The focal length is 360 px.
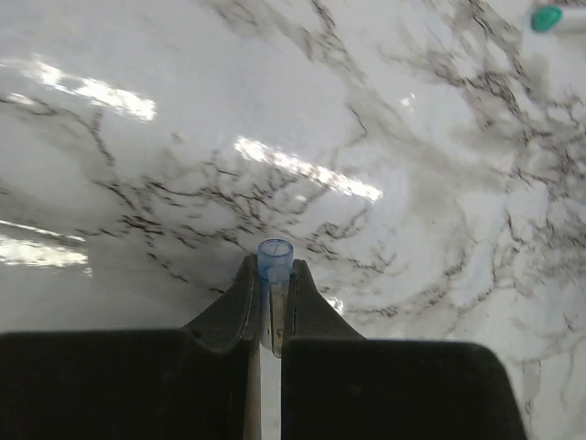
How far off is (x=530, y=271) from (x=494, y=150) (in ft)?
0.30

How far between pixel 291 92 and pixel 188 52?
0.138 ft

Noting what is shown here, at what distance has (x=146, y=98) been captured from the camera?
0.12 m

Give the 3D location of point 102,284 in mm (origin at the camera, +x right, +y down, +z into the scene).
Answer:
(-70, 22, 129)

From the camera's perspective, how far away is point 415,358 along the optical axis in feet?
0.11

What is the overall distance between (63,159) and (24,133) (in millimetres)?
13

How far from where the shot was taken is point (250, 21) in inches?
5.31

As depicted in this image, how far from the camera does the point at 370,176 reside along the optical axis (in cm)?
17.0

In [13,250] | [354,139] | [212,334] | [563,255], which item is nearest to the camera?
[212,334]

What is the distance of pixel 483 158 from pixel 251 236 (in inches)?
5.55

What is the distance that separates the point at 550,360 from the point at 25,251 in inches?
13.19

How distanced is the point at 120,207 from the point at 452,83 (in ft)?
0.55

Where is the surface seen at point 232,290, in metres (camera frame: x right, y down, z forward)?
(-0.019, 0.020, 0.108)

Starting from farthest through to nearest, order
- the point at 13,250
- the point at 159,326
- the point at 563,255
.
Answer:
1. the point at 563,255
2. the point at 159,326
3. the point at 13,250

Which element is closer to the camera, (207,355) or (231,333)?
(207,355)

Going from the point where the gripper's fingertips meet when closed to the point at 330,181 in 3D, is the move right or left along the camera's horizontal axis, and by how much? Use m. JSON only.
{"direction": "right", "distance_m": 0.022}

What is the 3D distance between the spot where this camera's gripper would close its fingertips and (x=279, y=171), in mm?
41

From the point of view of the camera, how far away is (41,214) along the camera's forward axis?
118 millimetres

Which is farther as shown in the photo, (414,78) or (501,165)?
(501,165)

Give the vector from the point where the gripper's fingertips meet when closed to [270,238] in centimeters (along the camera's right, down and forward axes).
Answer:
(-0.4, -1.3, 0.5)

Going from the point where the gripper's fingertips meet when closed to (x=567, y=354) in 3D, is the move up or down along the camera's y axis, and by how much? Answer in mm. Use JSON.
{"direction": "down", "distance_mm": 83}

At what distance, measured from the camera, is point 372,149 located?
0.17 m

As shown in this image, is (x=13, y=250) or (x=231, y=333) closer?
(x=231, y=333)

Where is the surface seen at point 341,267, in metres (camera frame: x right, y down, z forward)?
(0.022, 0.021, 0.172)

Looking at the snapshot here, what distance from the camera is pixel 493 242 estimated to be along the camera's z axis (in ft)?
0.71

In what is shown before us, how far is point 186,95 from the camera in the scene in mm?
130

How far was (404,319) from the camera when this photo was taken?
0.20 metres
